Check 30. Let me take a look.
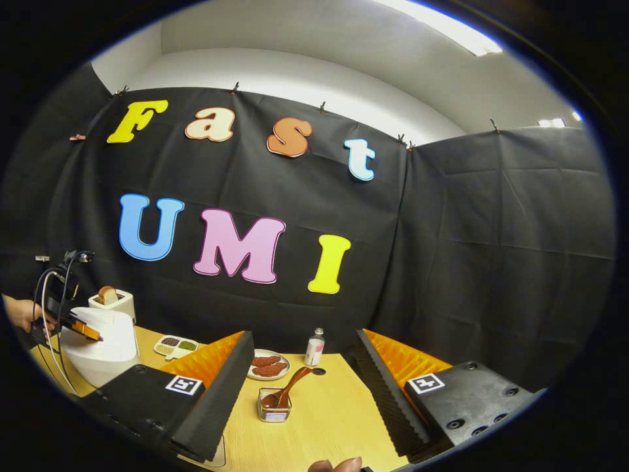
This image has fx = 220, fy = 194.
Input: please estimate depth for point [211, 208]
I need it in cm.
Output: approximately 77.3 cm
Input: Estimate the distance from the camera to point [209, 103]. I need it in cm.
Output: approximately 74.6 cm
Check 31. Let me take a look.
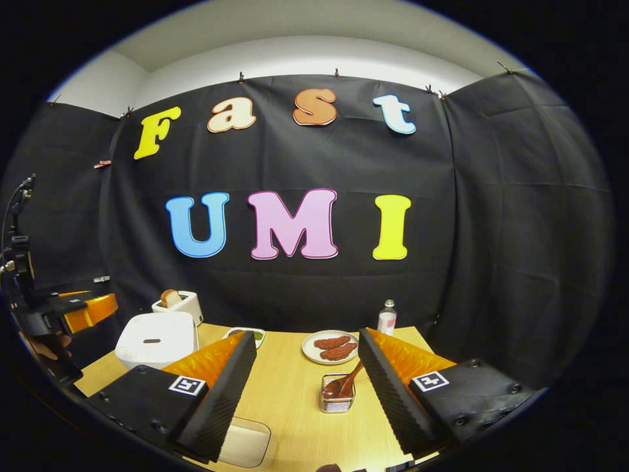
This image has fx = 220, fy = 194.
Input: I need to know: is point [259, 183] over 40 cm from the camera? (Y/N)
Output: Y
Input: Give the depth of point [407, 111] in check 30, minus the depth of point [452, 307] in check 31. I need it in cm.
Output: 49.4 cm
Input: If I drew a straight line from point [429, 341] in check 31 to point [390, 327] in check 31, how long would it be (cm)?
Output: approximately 54.7 cm
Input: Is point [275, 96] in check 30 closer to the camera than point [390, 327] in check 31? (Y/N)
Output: N
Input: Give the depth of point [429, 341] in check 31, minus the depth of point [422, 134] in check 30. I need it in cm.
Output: -44.3 cm
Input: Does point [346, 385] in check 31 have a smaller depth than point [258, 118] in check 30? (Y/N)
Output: Y
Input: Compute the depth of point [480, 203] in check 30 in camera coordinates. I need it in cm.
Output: approximately 76.0 cm
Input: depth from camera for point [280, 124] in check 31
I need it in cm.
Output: approximately 77.5 cm
